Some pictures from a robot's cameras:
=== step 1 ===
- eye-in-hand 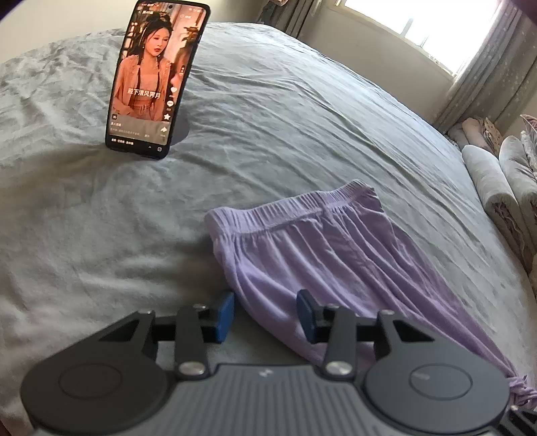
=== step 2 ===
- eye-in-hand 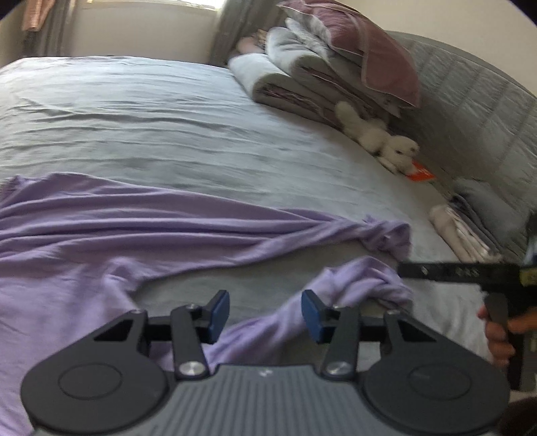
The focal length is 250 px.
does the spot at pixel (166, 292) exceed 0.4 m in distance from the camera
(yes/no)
no
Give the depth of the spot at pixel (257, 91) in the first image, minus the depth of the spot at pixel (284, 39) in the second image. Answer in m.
-0.447
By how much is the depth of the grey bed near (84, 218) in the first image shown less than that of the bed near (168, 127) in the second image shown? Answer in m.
0.250
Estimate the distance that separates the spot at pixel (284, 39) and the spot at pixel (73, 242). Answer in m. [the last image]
1.129
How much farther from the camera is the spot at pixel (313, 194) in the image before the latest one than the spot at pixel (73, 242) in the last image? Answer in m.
0.074
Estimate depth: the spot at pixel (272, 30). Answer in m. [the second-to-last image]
1.090
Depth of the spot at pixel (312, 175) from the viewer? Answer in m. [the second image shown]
0.454
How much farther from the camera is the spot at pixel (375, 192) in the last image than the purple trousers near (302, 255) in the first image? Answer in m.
0.312
